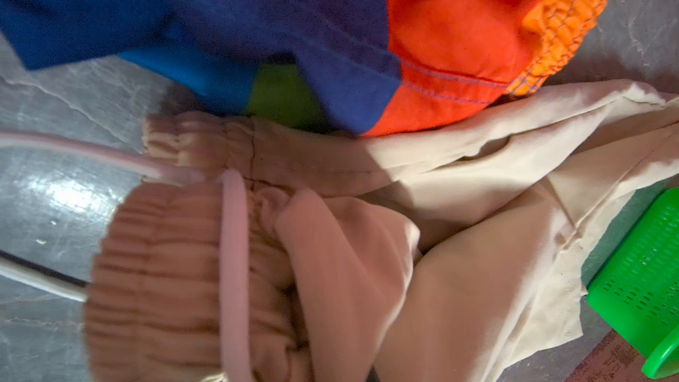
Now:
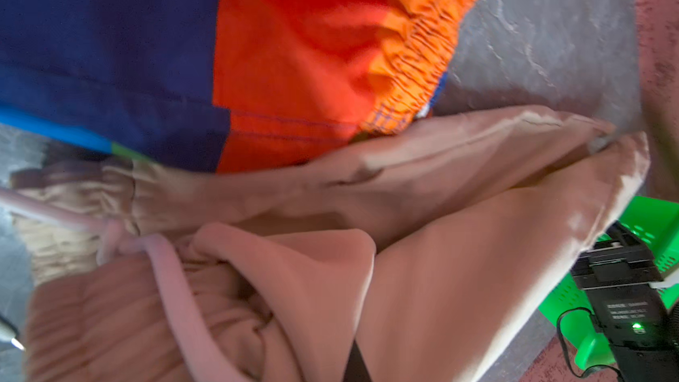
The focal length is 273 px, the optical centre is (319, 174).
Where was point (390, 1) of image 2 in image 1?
out of view
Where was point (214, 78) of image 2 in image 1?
[387, 18]
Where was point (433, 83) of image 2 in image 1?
[577, 44]
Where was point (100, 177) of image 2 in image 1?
[224, 132]
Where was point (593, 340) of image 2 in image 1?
[670, 346]
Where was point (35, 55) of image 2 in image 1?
out of view
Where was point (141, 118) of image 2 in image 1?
[332, 52]
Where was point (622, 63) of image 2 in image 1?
out of view
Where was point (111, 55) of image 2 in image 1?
out of view
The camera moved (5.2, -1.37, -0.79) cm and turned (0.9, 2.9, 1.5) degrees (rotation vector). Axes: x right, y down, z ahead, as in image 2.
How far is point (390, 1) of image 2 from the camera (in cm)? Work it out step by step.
Same point in image 1: out of view, so can't triangulate
Estimated depth ≈ 11.7 cm
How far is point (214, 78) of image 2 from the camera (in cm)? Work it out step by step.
Same point in image 1: (387, 18)
Lens distortion: small, but non-square pixels can throw off triangulation
Estimated depth ≈ 9.5 cm
